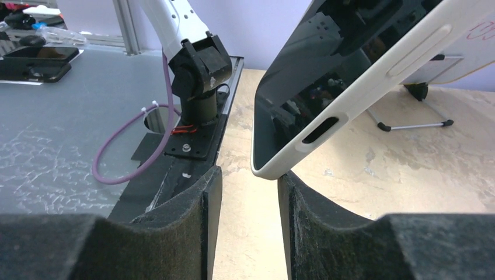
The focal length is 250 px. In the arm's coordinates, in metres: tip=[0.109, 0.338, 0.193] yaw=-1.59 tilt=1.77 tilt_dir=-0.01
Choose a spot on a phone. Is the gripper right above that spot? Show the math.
Phone: at (359, 44)
Going straight down, the gripper lands at: (249, 169)
Error right in the picture ≈ 0.033 m
Error up in the picture ≈ -0.019 m, ignoring height (the point only appears above the landing spot because of the viewpoint)
Picture right, in the arm's axes = (cos(yaw), sin(yaw)) = (cos(-1.59), sin(-1.59)) = (-0.019, -1.000)
Picture up, in the arm's axes = (-sin(yaw), cos(yaw)) = (1.000, -0.019)
Move = error right × picture right + error up × picture up = 0.033 × (-0.019, -1.000) + (-0.019) × (1.000, -0.019) = (-0.020, -0.033) m
Goal = tip + move = (0.109, 0.338) + (-0.020, -0.033) = (0.089, 0.305) m
Distance to move = √((-0.020)² + (-0.033)²) = 0.039 m
Lined up (within 0.02 m)? 0.039 ≥ 0.02, so no
